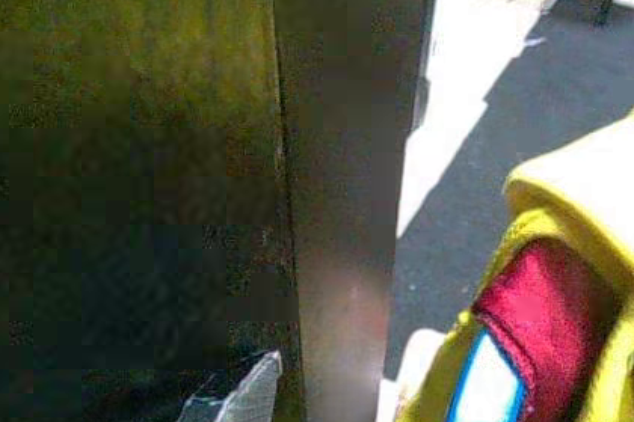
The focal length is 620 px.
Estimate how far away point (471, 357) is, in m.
0.111
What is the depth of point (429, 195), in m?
0.906
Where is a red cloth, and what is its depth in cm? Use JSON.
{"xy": [547, 311], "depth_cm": 11.4}
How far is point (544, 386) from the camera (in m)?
0.112
